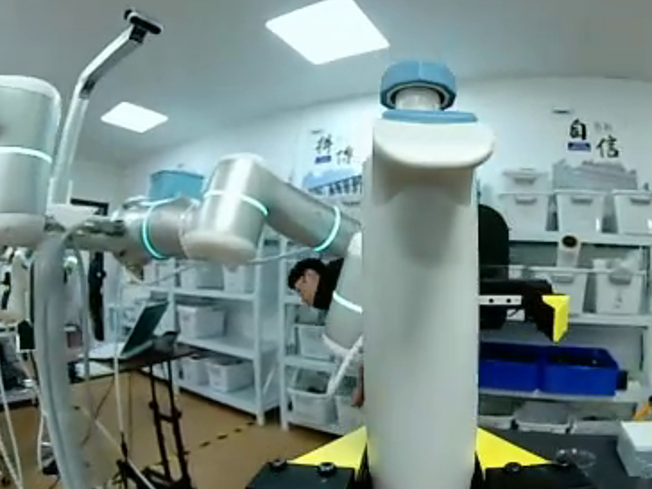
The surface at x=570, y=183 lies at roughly 205.5 cm from the camera.
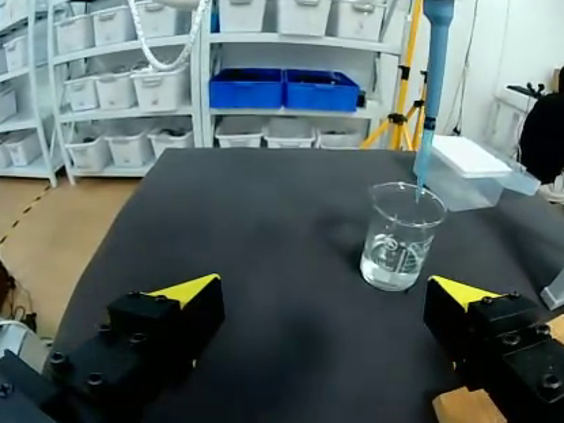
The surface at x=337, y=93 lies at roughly 145.6 cm from the camera.
